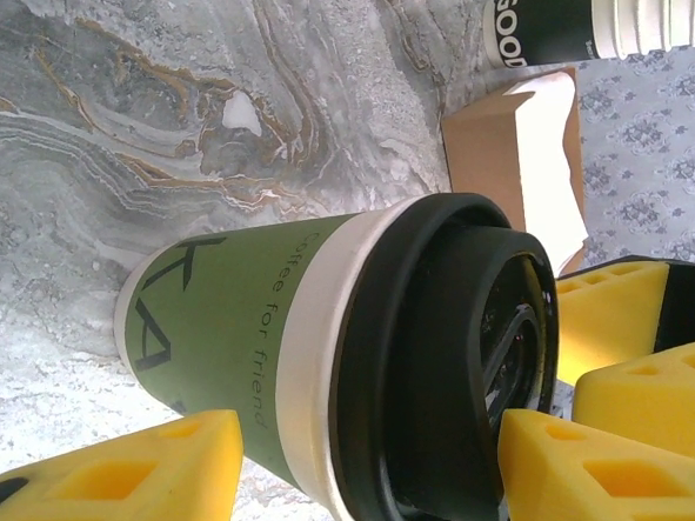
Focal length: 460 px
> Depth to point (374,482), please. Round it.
I'd say 8 cm.
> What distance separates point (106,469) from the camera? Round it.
Somewhere near 7 cm.
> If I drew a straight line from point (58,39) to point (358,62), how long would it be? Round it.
My estimate is 16 cm.
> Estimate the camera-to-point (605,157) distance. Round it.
It's 69 cm away.
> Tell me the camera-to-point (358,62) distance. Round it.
I'd say 27 cm.
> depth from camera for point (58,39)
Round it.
I'd say 15 cm.
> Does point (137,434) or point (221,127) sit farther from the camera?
Point (221,127) is deeper.
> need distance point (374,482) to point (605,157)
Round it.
Roughly 75 cm.
